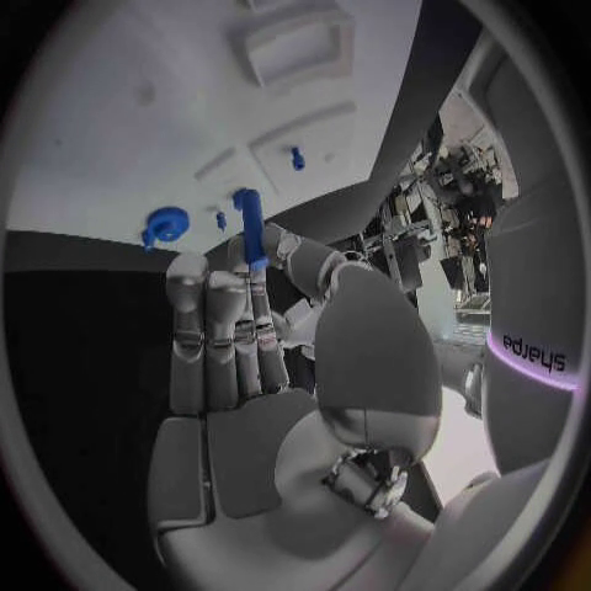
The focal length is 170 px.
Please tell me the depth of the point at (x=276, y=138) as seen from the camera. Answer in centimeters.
13.6 centimeters.
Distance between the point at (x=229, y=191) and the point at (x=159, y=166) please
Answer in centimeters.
9.4 centimeters.
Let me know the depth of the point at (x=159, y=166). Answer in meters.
0.110 meters.
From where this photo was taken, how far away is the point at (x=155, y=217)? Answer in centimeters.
15.9 centimeters.
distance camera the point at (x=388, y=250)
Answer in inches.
44.0 inches.
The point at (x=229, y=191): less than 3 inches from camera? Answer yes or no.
No.
